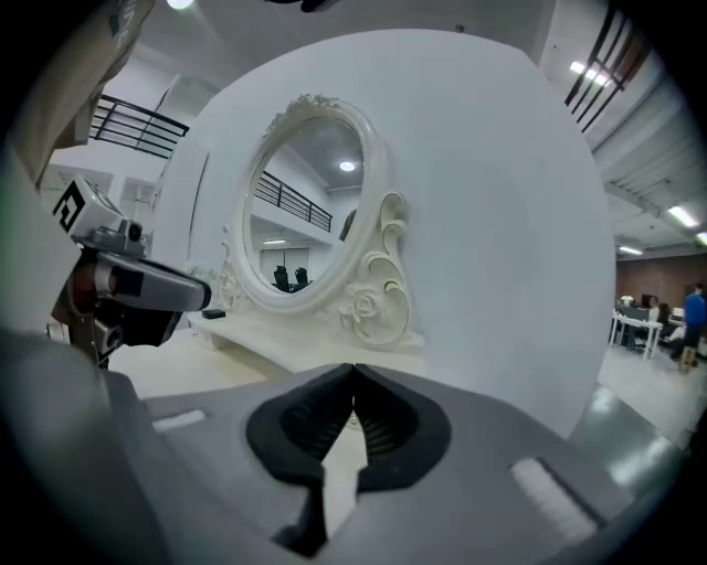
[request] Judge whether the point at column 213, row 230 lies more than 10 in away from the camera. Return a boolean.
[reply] True
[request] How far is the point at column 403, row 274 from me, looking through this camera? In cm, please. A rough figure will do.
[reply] About 31 cm from the camera.
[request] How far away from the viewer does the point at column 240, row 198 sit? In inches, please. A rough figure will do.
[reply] Its depth is about 20 in.
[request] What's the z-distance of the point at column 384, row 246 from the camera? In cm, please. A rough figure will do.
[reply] About 32 cm.
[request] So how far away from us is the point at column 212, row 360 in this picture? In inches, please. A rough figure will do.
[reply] Approximately 14 in.
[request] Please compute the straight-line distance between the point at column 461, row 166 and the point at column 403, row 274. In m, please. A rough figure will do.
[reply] Roughly 0.26 m in a straight line.
